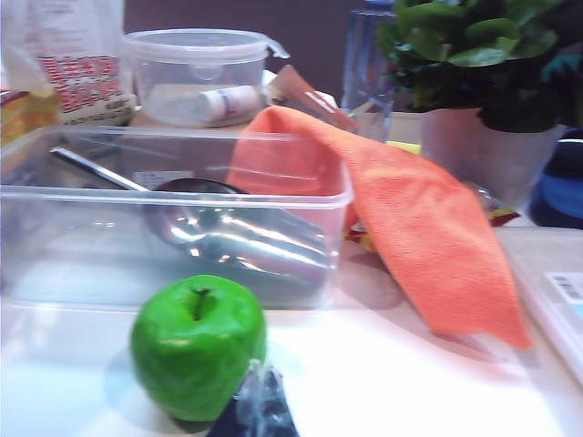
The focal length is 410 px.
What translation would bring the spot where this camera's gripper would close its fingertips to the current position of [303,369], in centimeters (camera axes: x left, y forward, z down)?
(-1.4, 18.9, 6.7)

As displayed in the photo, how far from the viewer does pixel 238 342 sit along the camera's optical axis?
0.728 feet

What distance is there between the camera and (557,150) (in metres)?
0.535

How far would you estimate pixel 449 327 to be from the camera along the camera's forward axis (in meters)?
0.300

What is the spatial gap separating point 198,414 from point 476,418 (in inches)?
6.62

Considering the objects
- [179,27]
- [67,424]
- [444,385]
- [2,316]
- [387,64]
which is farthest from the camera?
[179,27]

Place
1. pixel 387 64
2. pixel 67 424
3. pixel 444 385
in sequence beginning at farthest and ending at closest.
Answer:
pixel 387 64 > pixel 444 385 > pixel 67 424

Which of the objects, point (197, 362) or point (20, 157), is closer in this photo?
point (197, 362)

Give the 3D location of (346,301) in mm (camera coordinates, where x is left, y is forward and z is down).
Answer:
(-42, 346, 71)

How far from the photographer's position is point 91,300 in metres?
0.333

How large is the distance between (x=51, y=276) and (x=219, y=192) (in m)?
0.155

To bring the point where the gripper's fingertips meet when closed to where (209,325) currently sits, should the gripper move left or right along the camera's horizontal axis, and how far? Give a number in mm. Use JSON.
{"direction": "left", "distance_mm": 38}

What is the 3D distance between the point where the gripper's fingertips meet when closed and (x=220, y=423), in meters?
0.017

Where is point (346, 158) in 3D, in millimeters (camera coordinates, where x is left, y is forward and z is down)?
(-41, 339, -48)

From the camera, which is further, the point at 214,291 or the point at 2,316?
the point at 2,316

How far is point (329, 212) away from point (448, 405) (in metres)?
0.145

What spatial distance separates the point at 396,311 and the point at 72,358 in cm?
24.2

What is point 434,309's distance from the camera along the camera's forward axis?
30.1 centimetres

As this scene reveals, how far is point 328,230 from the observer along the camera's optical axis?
0.972 feet

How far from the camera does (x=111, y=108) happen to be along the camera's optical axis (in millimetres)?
452

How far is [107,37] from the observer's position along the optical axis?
0.433 metres

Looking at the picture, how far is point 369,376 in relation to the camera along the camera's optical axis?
281 mm

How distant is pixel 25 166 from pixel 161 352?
248 mm

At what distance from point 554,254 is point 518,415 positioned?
16.4 cm

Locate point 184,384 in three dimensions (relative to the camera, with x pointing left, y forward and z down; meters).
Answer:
(0.058, 0.215, 0.086)

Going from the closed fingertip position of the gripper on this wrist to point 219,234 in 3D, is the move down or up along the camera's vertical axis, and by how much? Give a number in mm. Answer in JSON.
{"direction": "up", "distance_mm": 25}

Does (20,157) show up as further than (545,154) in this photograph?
No
